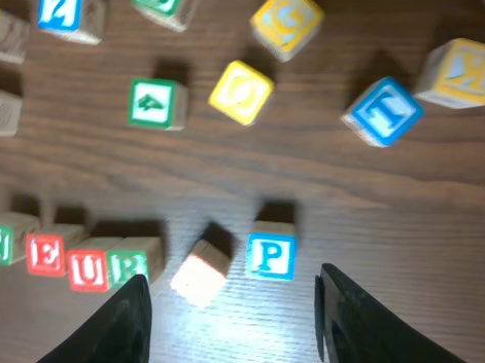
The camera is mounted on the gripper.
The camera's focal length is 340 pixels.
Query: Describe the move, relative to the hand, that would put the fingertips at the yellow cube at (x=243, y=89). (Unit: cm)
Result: 1.0 cm to the right; 3.4 cm up; 13.7 cm forward.
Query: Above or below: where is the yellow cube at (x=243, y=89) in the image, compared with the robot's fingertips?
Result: Above.
